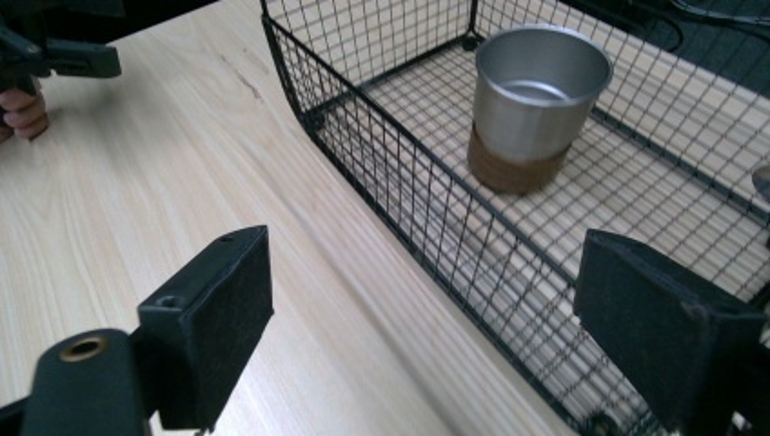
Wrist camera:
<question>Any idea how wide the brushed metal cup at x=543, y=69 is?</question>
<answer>6.4 cm</answer>
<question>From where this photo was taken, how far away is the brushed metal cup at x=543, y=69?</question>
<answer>27.2 cm</answer>
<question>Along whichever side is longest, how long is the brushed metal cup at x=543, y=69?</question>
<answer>10.6 cm</answer>
